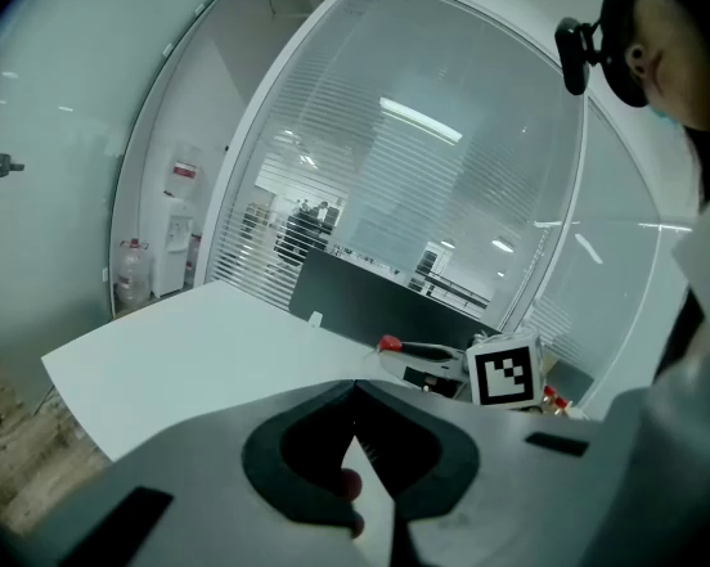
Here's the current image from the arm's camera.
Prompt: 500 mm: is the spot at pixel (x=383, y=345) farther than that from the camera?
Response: no

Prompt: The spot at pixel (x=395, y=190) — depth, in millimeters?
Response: ~612 mm

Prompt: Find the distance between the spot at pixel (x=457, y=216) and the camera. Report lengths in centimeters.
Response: ~61.8 cm

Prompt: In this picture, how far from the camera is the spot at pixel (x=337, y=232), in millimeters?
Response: ~655 mm

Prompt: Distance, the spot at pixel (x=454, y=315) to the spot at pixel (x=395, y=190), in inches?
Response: ~18.7 in

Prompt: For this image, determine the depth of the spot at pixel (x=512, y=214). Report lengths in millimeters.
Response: ~589 mm

